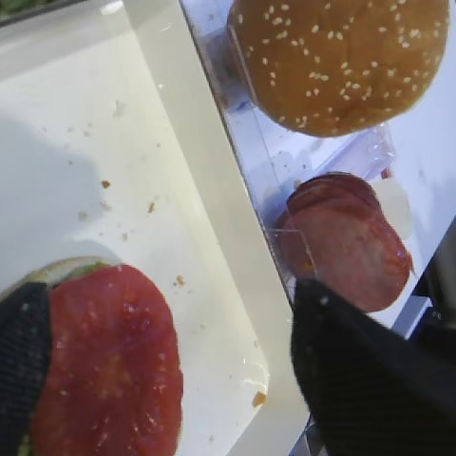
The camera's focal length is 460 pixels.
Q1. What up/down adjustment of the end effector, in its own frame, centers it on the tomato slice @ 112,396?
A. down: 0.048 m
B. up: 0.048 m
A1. A.

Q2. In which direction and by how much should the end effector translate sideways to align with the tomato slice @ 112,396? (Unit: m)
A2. left: 0.020 m

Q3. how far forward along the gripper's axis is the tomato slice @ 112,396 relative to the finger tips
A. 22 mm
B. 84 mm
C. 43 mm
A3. A.

